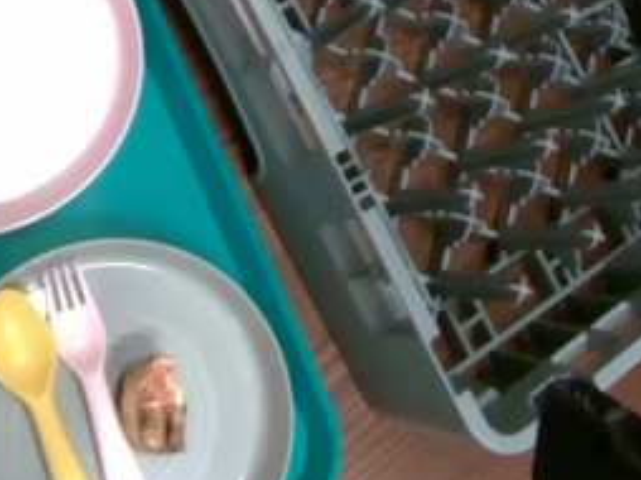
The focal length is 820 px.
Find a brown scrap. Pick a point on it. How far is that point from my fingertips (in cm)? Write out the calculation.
Where the fingertips would meet: at (241, 411), depth ≈ 9.5 cm
Brown scrap: at (160, 402), depth ≈ 41.2 cm
Ahead = object depth − fingertip depth = 41.2 − 9.5 = 31.7 cm
Right of the fingertips ≈ -4.4 cm
Down from the fingertips ≈ 10.8 cm
Distance = √(ahead² + right² + down²) = √(31.7² + (-4.4)² + 10.8²) = 33.8 cm
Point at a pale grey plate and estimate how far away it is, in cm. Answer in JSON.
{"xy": [248, 347], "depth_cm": 44.2}
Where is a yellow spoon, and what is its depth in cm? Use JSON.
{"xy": [46, 423], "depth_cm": 39.9}
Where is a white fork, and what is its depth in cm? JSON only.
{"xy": [92, 397], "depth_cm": 40.8}
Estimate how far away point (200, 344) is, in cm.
43.8
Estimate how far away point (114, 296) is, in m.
0.427
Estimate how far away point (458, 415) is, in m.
0.376
